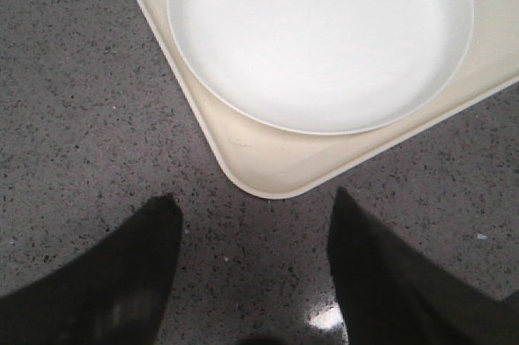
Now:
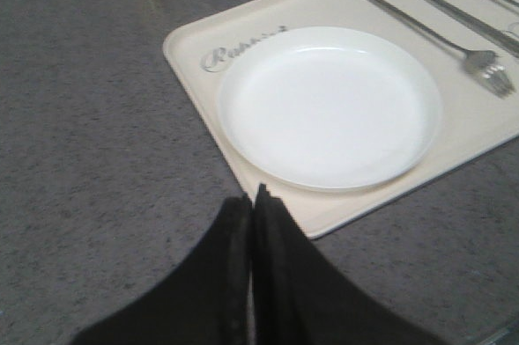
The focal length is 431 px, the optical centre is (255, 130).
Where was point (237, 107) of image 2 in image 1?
[193, 3]
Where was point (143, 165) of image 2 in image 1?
[64, 86]
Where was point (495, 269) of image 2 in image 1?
[508, 235]
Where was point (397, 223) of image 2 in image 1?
[396, 173]
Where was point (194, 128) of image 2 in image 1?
[133, 32]
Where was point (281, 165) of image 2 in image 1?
[252, 91]
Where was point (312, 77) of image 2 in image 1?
out of view
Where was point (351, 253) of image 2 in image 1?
hidden
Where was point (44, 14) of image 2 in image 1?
out of view
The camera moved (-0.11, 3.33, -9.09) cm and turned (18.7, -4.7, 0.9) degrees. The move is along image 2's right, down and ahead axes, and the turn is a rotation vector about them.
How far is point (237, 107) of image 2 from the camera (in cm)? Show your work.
Same point in image 1: (193, 3)
Lens distortion: small
Corrected for the turn = (193, 3) rotated by (-18.7, 4.7, -0.9) degrees = (230, 148)
Disparity in y = 148 − 107 = 41 px
Pixels from centre = 148 − 130 = 18 px
Depth = (focal length × move down − pixels from centre × move ahead) / disparity = (431 × 3.33 − 18 × (-9.09)) / 41 = (1435.23 − (-163.62)) / 41 = 1598.85 / 41 = 39.0 cm
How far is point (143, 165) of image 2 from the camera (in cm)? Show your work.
Same point in image 1: (64, 86)
Lens distortion: small
Corrected for the turn = (64, 86) rotated by (-18.7, 4.7, -0.9) degrees = (102, 230)
Disparity in y = 230 − 165 = 65 px
Pixels from centre = 230 − 130 = 100 px
Depth = (focal length × move down − pixels from centre × move ahead) / disparity = (431 × 3.33 − 100 × (-9.09)) / 65 = (1435.23 − (-909)) / 65 = 2344.23 / 65 = 36.1 cm
